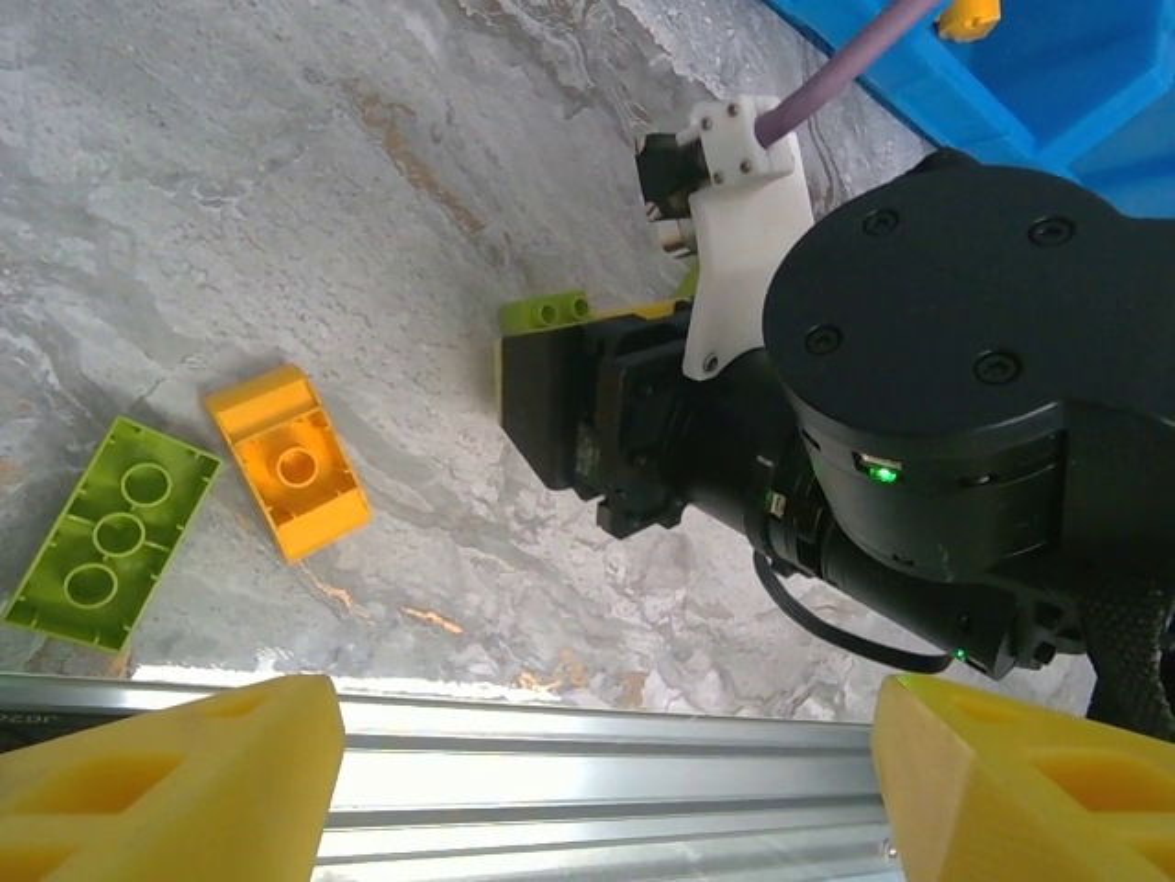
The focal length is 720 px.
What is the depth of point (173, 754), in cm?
6.9
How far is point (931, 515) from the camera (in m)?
0.128
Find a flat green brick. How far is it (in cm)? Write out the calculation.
Pixel: (111, 533)
Edge pixels: (61, 637), (166, 433)
Apparent size = sqrt((166 - 61)^2 + (637 - 433)^2) = 229 px
Actual size: about 6.4 cm
Depth = focal length * actual size / apparent size = 720 * 6.4 / 229 = 20.1 cm
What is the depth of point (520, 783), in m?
0.312
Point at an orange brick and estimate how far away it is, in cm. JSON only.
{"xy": [290, 460], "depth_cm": 23.8}
